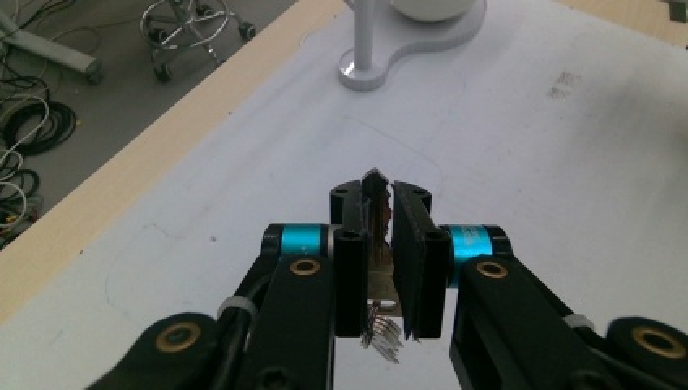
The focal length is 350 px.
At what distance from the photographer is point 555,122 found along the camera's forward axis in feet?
1.266

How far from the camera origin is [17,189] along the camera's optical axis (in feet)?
3.571

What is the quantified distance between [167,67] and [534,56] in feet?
4.145

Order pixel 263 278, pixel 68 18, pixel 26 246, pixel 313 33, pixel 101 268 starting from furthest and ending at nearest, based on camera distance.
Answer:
1. pixel 68 18
2. pixel 313 33
3. pixel 26 246
4. pixel 101 268
5. pixel 263 278

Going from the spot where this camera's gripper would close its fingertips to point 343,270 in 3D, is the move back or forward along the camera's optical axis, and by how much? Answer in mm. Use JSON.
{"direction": "back", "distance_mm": 32}

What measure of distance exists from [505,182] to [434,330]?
1.001ft

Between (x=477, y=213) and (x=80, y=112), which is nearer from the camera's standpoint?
(x=477, y=213)

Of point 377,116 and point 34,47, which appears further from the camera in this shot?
point 34,47

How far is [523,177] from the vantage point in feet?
1.161

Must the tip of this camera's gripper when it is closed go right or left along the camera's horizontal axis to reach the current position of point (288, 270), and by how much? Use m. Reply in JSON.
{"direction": "left", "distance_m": 0.021}

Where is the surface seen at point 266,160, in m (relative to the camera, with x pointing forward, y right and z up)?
(0.369, -0.081, 0.037)

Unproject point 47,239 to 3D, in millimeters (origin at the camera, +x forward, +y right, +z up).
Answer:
(344, -292, -44)

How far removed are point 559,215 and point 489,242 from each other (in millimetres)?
306

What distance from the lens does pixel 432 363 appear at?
27.9 cm

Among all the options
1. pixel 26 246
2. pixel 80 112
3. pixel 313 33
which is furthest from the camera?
pixel 80 112

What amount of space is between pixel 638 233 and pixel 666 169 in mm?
87

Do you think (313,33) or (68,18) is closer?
(313,33)

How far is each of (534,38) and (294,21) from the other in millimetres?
320

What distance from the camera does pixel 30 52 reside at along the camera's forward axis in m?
1.364

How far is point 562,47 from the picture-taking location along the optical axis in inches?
17.28

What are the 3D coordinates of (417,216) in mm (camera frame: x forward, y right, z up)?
(90, 19, -6)

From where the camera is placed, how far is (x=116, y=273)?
0.315 meters

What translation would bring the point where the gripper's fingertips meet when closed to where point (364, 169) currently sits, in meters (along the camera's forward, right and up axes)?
(0.248, 0.011, 0.033)

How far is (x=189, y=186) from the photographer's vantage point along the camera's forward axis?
355 millimetres

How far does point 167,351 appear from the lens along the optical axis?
0.053 metres

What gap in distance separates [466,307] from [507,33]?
482mm

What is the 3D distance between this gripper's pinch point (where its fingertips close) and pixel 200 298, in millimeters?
248
